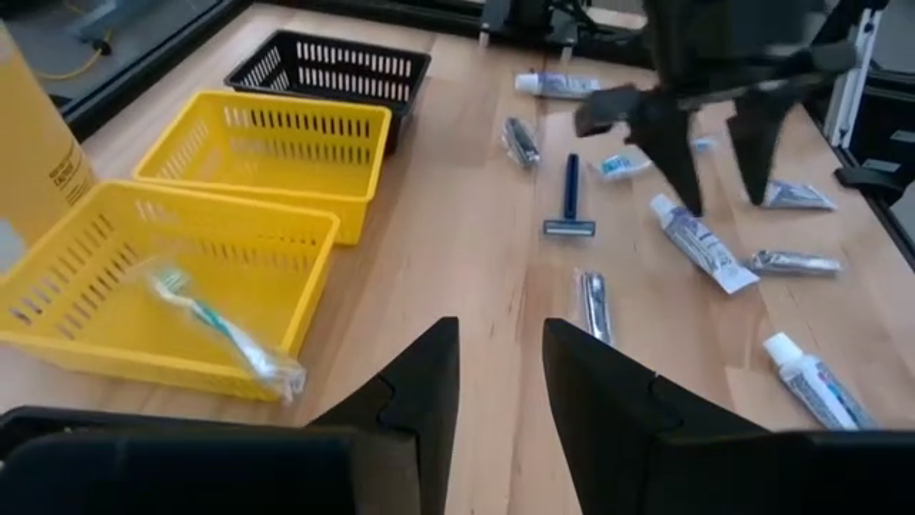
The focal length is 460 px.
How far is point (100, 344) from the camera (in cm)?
26.9
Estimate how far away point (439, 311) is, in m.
0.32
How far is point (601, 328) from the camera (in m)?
0.32
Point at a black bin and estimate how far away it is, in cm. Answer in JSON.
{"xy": [333, 72], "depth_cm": 46.8}
